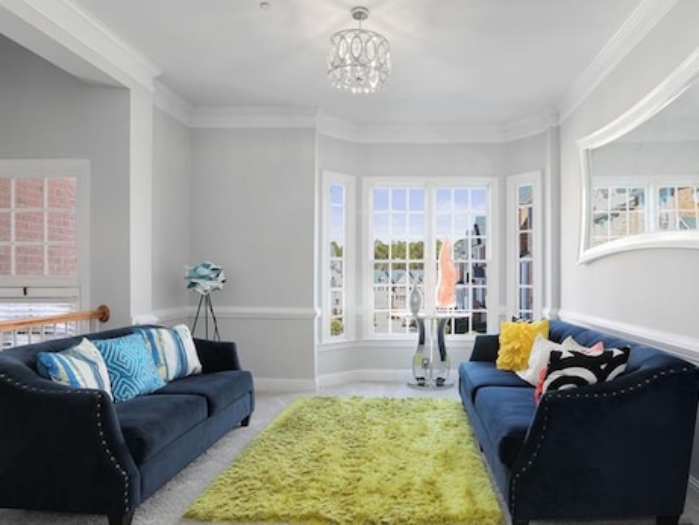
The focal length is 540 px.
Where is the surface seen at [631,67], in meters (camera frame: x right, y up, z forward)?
(1.81, 1.25, 3.39)

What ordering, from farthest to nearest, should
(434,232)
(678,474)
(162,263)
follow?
(434,232) > (162,263) > (678,474)

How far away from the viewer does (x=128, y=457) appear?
2521 millimetres

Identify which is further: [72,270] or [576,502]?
[72,270]

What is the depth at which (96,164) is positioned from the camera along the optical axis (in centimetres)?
429

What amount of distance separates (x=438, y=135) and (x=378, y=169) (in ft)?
2.42

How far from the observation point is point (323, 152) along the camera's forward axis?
5633 millimetres

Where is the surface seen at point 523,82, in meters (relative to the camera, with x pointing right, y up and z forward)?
(1.44, 1.48, 4.43)

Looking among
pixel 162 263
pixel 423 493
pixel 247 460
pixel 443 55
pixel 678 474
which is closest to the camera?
pixel 678 474

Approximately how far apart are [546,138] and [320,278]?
2.64m

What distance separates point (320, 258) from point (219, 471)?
109 inches

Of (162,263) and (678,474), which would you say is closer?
(678,474)

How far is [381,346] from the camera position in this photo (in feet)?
19.2

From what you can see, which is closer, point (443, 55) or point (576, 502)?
point (576, 502)

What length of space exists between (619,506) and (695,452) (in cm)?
73

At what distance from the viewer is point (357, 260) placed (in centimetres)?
586

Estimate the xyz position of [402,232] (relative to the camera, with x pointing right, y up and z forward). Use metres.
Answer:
(0.59, 0.32, 5.94)

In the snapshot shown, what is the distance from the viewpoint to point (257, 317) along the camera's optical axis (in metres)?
5.43

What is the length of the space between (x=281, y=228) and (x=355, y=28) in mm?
2336

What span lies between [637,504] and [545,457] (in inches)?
18.5

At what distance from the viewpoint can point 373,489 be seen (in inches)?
112

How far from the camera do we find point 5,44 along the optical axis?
451 cm

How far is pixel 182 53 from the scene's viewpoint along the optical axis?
4158mm
